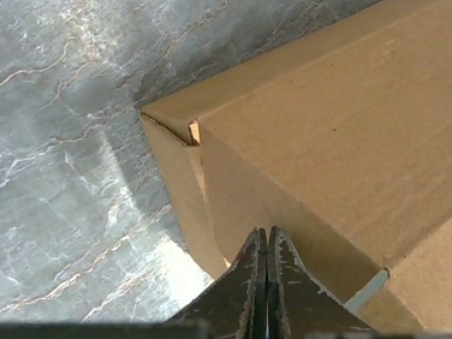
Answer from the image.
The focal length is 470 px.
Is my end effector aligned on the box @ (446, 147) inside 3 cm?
no
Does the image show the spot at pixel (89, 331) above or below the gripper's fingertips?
below
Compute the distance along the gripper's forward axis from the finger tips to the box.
2.4 cm
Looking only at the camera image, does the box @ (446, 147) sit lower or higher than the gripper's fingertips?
higher
